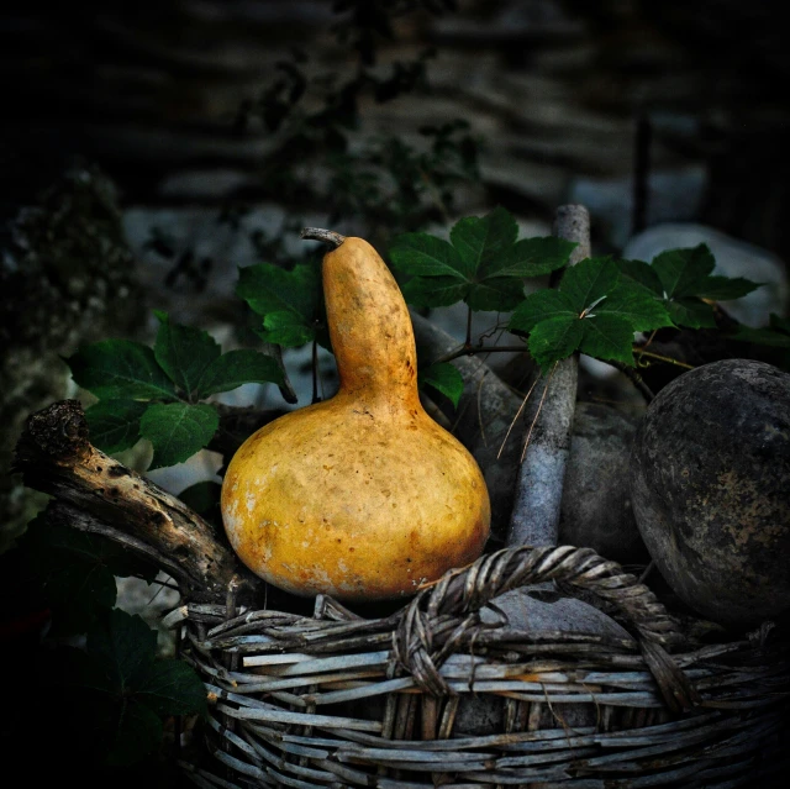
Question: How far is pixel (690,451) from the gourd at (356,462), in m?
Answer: 0.238 meters

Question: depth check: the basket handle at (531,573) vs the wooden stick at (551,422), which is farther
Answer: the wooden stick

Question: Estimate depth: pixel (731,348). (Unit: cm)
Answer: 106.0 centimeters

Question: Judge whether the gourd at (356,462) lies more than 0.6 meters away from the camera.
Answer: yes

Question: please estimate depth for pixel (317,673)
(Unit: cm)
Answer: 81.1 centimeters

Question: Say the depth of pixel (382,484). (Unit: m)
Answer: 0.853 meters

